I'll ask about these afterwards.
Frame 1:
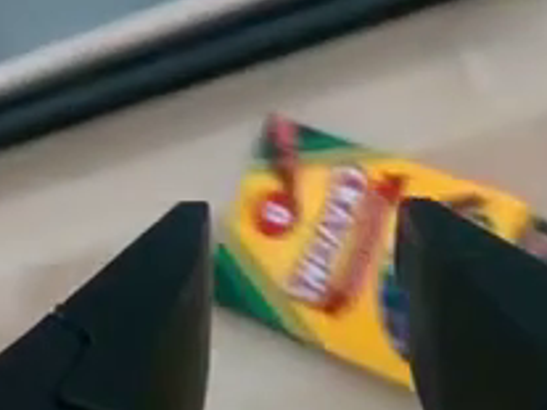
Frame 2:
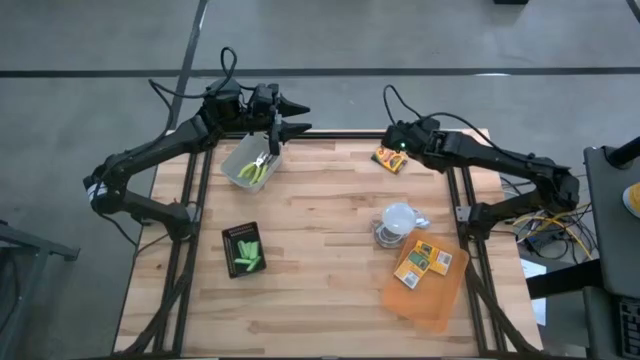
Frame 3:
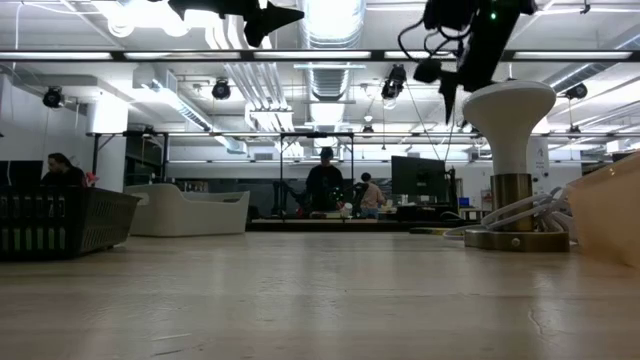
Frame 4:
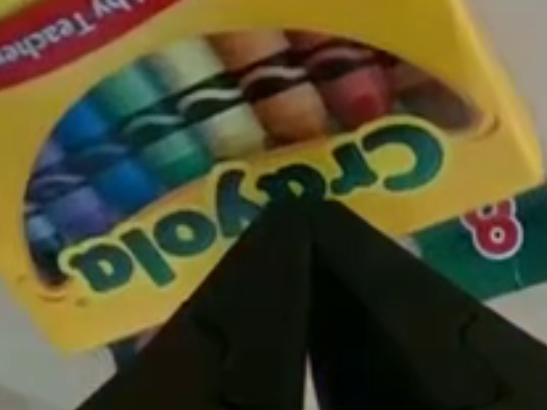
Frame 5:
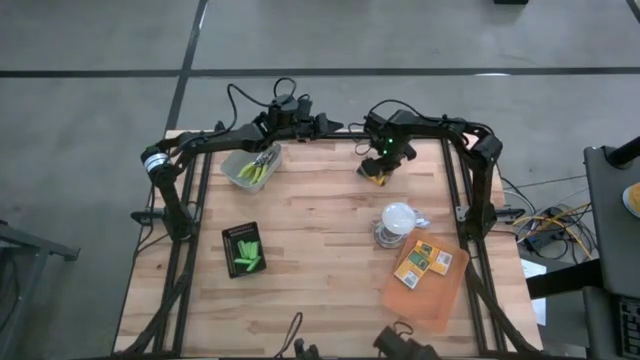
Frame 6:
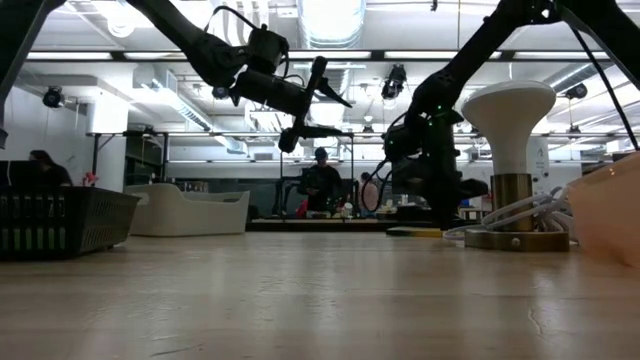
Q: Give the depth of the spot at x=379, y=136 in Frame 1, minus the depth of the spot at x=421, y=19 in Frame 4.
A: 9.1 inches
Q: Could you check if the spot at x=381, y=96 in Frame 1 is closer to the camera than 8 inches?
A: no
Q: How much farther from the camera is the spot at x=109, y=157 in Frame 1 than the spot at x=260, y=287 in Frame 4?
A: 10.6 inches
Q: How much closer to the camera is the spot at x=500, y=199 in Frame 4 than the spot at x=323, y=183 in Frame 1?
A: 8.2 inches
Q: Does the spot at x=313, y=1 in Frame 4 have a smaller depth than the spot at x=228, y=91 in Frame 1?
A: yes
